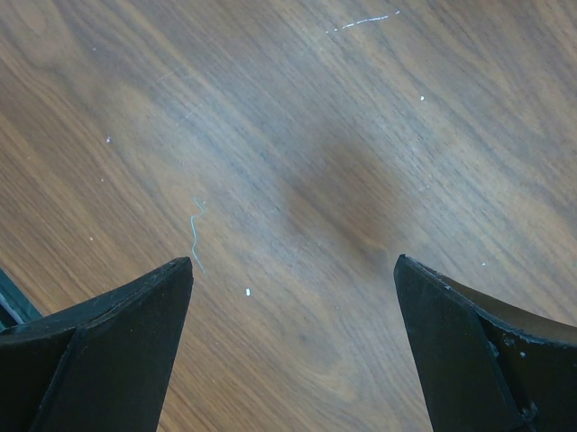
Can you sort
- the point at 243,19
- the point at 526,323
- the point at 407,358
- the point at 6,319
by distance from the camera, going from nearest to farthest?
the point at 526,323, the point at 243,19, the point at 407,358, the point at 6,319

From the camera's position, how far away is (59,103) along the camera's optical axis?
10.22 inches

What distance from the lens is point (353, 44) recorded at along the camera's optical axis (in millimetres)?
217

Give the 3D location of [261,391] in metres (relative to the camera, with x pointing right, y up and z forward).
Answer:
(-0.026, -0.132, 0.274)

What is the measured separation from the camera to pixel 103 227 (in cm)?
27.2

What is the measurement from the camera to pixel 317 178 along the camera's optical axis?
23.6 cm

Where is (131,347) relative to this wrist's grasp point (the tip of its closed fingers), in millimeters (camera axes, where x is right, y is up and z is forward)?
(-43, -16, -55)

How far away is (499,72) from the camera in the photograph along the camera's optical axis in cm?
20.5

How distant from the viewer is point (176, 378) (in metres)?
0.286

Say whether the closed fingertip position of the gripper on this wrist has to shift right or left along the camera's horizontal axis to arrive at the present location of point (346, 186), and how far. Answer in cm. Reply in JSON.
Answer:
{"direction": "right", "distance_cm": 3.5}

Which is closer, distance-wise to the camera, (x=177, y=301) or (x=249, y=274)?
(x=177, y=301)

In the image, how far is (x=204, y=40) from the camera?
232 millimetres

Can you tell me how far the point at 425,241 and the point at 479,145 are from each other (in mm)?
68

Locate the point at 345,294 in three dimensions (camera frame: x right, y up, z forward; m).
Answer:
(0.035, -0.051, 0.247)

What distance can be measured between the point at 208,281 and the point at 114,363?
0.180 meters

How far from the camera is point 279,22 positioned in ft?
0.728

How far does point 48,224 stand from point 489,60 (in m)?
0.335

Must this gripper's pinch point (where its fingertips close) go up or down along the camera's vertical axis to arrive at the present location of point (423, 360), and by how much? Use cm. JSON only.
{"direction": "down", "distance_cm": 2.8}

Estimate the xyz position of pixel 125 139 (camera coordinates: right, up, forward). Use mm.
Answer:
(-123, 59, 255)

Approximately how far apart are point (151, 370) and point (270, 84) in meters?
0.184

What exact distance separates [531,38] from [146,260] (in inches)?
11.47

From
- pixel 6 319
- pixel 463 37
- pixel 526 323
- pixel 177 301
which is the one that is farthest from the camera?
pixel 6 319

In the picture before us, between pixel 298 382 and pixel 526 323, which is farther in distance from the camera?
pixel 298 382

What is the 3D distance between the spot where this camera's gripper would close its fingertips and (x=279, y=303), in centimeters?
11.6

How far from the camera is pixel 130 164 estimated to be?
25.8 cm

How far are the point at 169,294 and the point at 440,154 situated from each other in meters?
0.178
